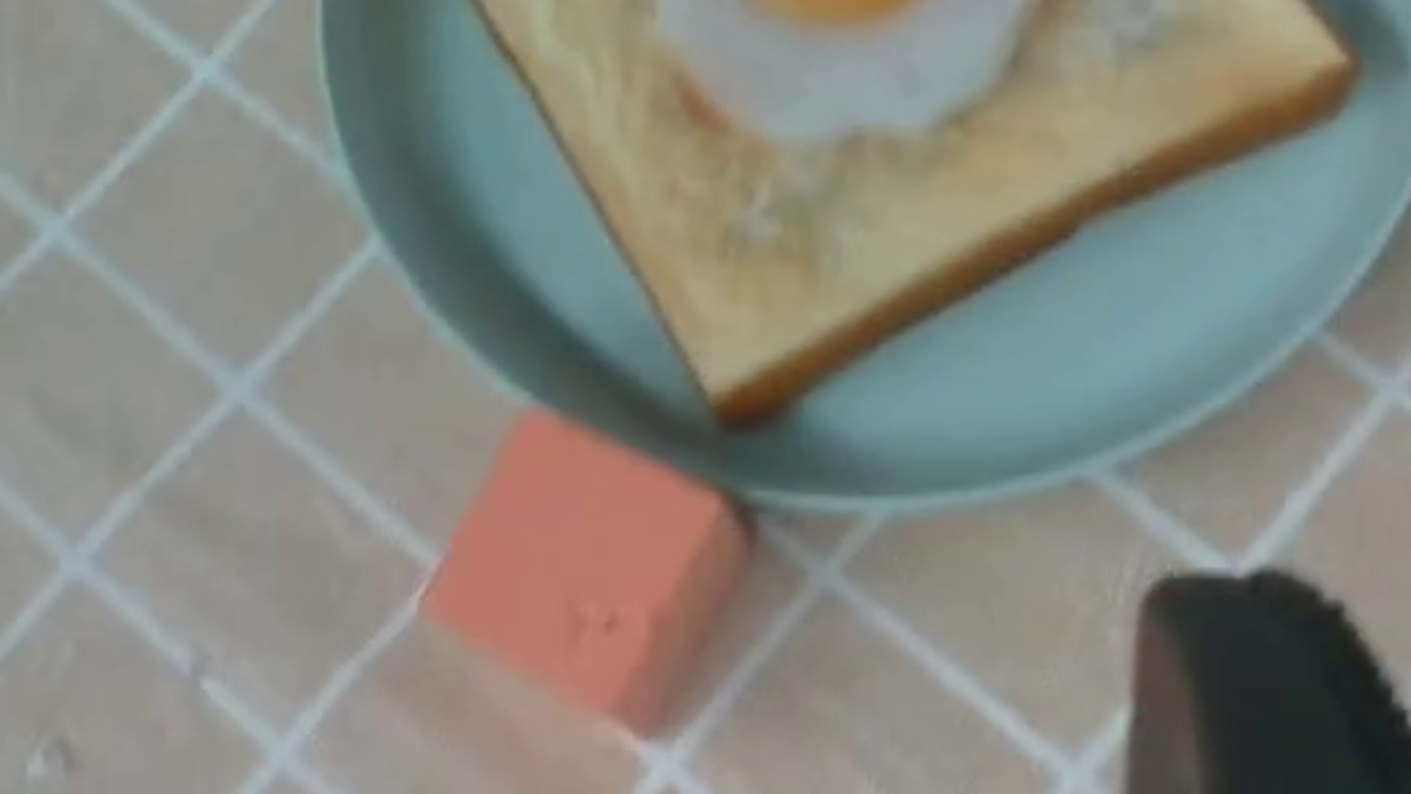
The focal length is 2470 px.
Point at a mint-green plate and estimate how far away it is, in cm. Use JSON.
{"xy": [1114, 342], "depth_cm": 39.5}
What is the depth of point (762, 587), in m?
0.392
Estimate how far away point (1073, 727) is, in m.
0.377
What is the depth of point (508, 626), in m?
0.364
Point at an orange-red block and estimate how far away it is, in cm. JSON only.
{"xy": [593, 566], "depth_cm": 36.5}
